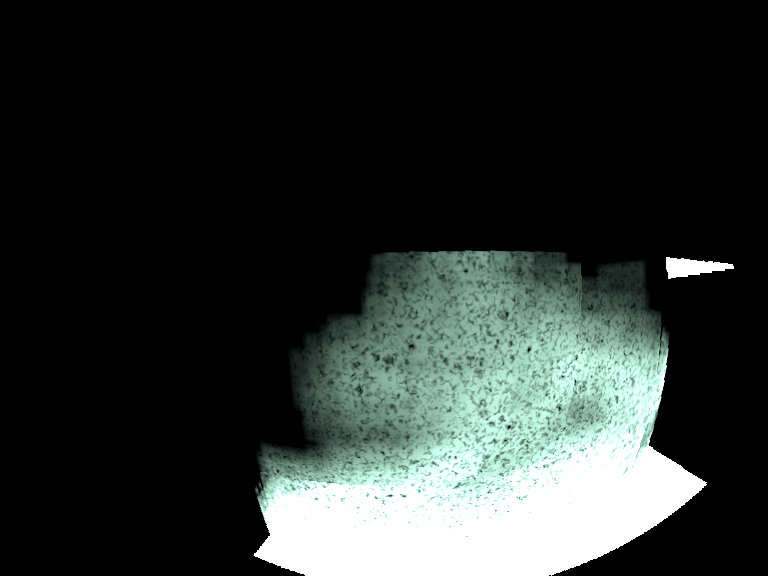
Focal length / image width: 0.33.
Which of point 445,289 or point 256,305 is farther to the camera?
point 256,305

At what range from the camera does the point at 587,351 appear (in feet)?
3.466

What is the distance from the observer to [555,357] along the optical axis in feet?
3.579

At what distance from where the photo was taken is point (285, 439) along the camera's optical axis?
1289mm

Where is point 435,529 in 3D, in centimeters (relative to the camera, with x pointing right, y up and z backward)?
(34.1, -160.0, -109.4)

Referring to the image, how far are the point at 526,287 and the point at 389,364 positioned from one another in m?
0.805

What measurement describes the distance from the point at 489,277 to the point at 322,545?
7.603 ft

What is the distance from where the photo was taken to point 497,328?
1.157 meters

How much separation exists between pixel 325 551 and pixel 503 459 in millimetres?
1630

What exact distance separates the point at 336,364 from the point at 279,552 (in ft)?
7.092

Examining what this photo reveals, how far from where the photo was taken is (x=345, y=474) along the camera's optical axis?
1217mm

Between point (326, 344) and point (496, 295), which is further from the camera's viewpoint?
point (326, 344)

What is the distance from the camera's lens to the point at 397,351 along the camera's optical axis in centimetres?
122.7

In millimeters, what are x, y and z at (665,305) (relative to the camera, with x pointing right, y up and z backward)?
(1954, -121, -946)

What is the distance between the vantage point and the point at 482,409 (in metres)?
1.135

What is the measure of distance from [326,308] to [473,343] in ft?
2.541

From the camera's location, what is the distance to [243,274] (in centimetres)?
140.2

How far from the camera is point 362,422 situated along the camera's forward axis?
1.227 m

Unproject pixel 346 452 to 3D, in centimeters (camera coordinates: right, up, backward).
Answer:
(-21.6, -94.9, -122.7)

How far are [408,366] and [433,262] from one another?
0.534m

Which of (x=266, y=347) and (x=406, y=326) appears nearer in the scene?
(x=406, y=326)
